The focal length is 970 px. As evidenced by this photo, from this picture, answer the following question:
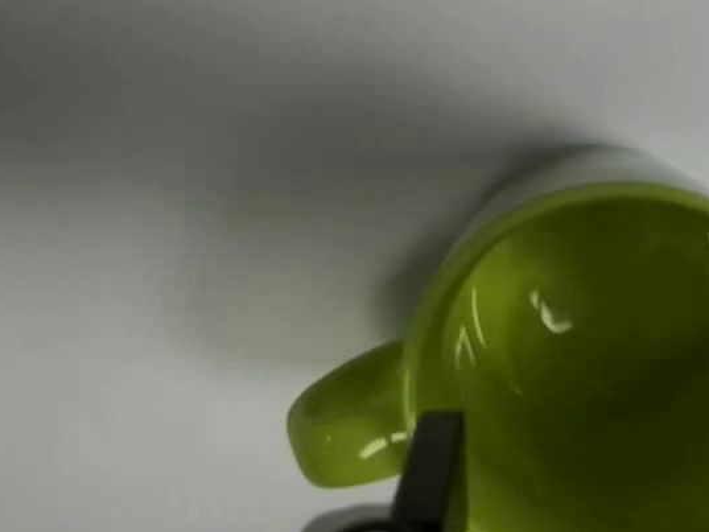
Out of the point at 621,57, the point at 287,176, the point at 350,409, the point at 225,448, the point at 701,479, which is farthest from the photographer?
the point at 225,448

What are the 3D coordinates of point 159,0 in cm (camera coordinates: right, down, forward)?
(-5.0, -7.1, 28.2)

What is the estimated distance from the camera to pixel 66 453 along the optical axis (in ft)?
1.047

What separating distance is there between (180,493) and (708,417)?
0.168m

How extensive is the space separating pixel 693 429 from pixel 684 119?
3.40 inches

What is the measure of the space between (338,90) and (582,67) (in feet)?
0.221

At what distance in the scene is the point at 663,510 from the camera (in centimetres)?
20.9

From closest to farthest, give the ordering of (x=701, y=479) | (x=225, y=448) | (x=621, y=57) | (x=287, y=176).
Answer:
1. (x=701, y=479)
2. (x=621, y=57)
3. (x=287, y=176)
4. (x=225, y=448)

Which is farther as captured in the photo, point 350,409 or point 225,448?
point 225,448

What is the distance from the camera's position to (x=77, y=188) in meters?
0.298

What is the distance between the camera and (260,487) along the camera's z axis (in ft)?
1.015

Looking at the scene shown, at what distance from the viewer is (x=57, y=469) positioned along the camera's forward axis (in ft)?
1.053

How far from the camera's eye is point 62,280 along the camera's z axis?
30.6 centimetres

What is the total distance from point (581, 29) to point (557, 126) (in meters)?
0.026

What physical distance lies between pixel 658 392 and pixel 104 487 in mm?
174

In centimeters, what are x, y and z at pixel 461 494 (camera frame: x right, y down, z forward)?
(1.5, 3.3, 14.0)

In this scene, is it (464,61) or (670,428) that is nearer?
(670,428)

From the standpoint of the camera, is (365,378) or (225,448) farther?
(225,448)

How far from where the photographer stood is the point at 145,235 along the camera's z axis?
29.8 centimetres

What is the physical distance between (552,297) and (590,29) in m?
0.073

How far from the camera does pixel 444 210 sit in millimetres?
278

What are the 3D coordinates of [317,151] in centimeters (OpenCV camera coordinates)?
(-0.9, -3.2, 28.2)

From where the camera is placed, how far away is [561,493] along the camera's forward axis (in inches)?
8.94
